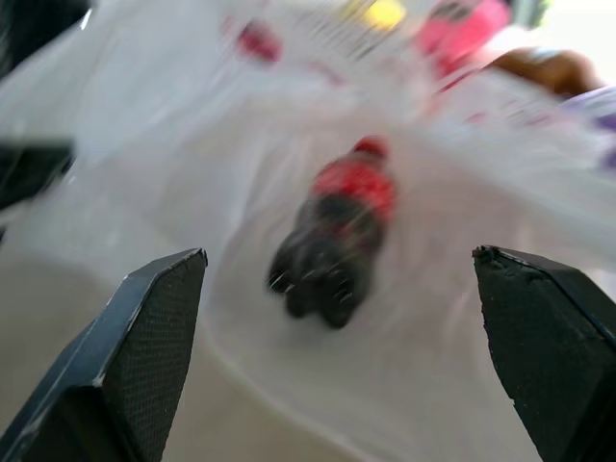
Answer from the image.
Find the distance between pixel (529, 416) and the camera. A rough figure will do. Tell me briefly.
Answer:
Estimated at 3 inches.
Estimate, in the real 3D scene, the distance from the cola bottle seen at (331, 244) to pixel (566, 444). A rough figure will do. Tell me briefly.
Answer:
Best guess: 5 inches.
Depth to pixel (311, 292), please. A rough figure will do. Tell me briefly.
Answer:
7 inches or so.
